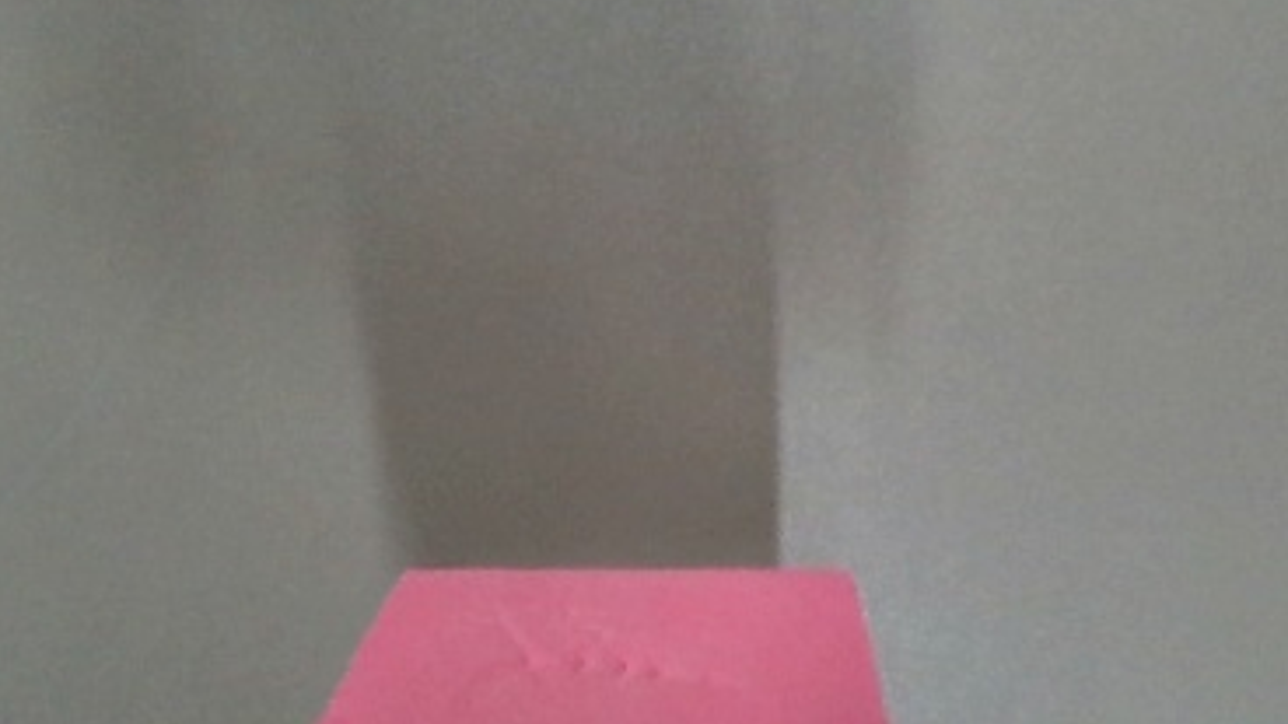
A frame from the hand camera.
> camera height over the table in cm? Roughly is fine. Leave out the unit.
23
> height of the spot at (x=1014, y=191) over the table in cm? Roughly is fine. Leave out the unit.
0
